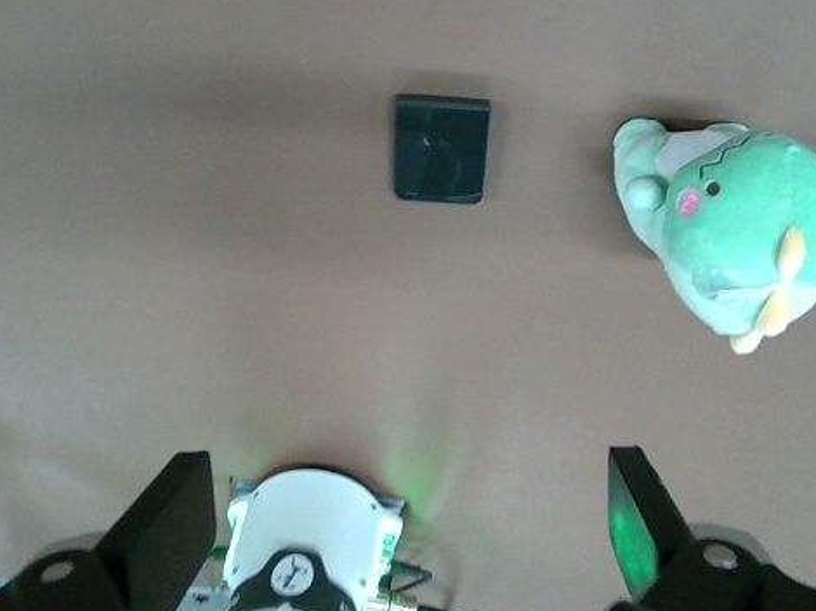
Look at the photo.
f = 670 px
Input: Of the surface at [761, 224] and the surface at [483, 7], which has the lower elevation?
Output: the surface at [483, 7]
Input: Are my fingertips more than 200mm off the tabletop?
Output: yes
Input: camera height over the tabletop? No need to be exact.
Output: 491mm
